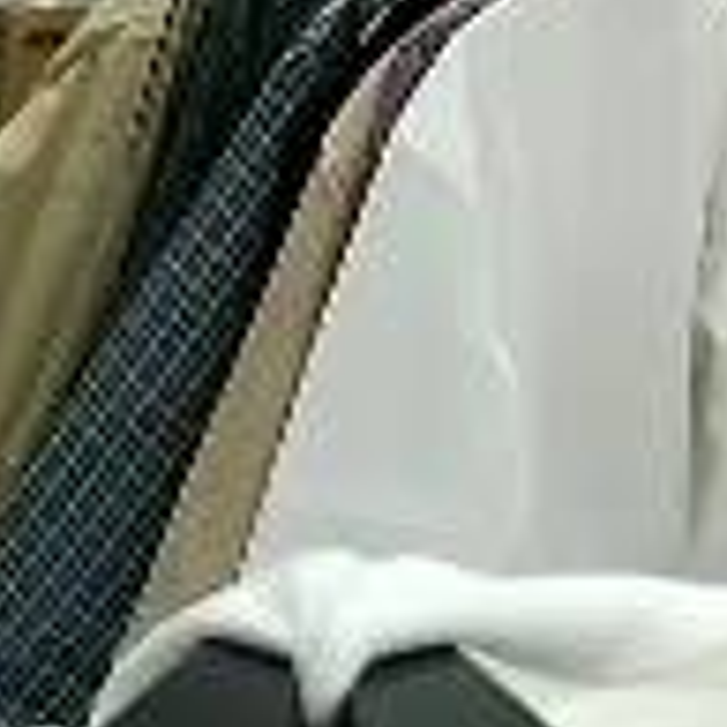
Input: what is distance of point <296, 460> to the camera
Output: around 1026 mm
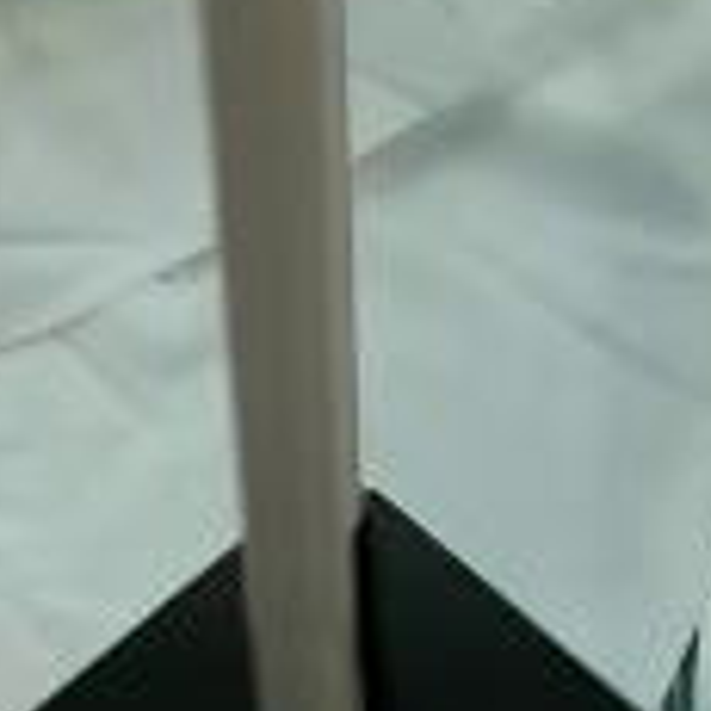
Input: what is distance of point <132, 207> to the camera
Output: around 373 mm
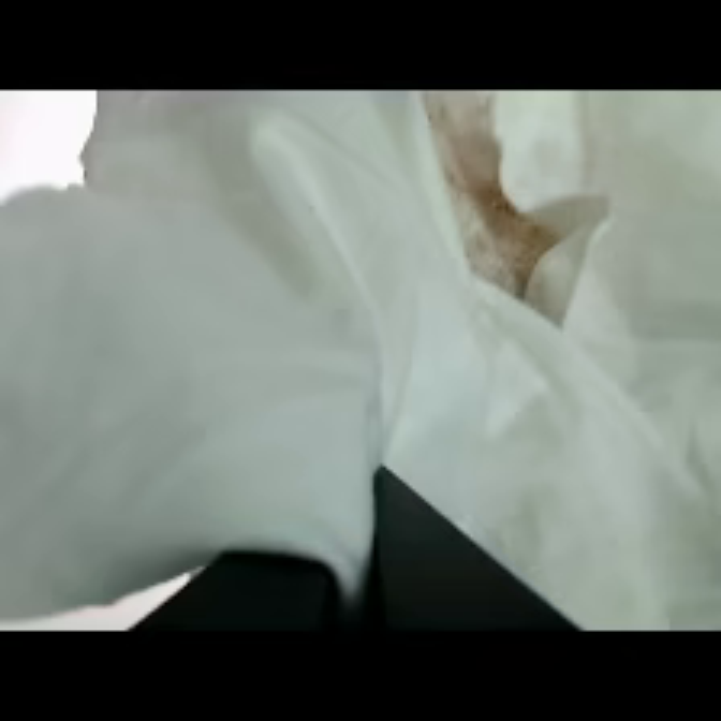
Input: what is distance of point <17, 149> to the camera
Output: around 306 mm
